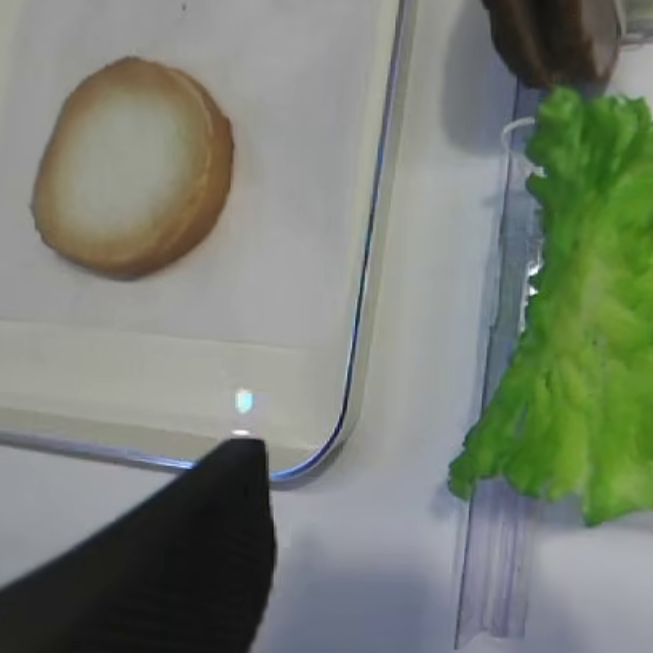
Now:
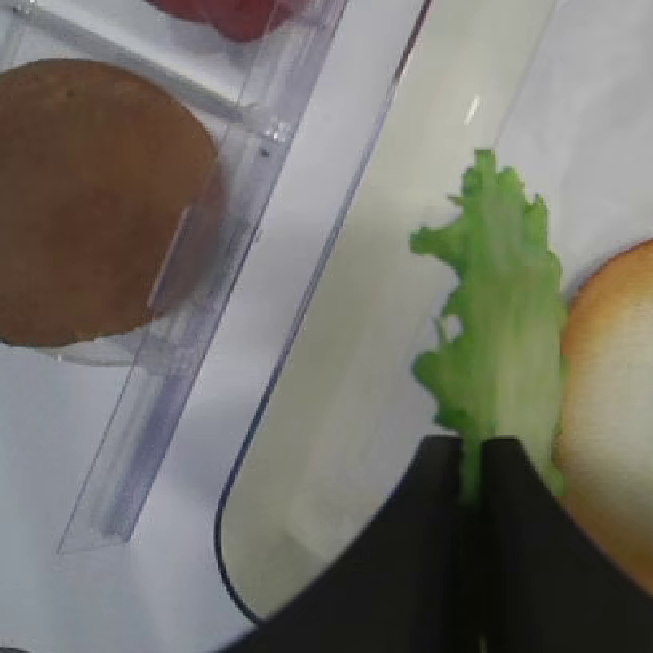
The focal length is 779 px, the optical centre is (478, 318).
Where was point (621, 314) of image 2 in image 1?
[75, 121]
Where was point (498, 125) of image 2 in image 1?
[12, 66]
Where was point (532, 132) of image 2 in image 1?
[31, 61]
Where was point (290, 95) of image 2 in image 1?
out of view
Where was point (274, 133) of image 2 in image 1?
out of view
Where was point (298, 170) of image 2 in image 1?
out of view
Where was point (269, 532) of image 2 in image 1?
out of view
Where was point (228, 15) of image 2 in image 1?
out of view
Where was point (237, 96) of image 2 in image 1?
out of view
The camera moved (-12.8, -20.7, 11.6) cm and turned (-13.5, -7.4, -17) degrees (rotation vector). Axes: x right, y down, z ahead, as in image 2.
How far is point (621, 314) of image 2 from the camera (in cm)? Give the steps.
In image 1: (75, 121)
Lens distortion: small
Without the rotation = (75, 121) rotated by (13.5, 7.4, 17) degrees = (264, -177)
Parallax in y = -177 - 314 = -491 px
Pixels from centre = -177 - 318 = -495 px
Depth = (focal length × move down - pixels from centre × move ahead) / parallax = (779 × (-20.7) - (-495) × 11.6) / (-491) = (-16125.3 - (-5742)) / (-491) = -10383.3 / (-491) = 21.1 cm
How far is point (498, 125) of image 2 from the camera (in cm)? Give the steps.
In image 1: (12, 66)
Lens distortion: small
Without the rotation = (12, 66) rotated by (13.5, 7.4, 17) degrees = (214, -257)
Parallax in y = -257 - 125 = -382 px
Pixels from centre = -257 - 318 = -575 px
Depth = (focal length × move down - pixels from centre × move ahead) / parallax = (779 × (-20.7) - (-575) × 11.6) / (-382) = (-16125.3 - (-6670)) / (-382) = -9455.3 / (-382) = 24.8 cm
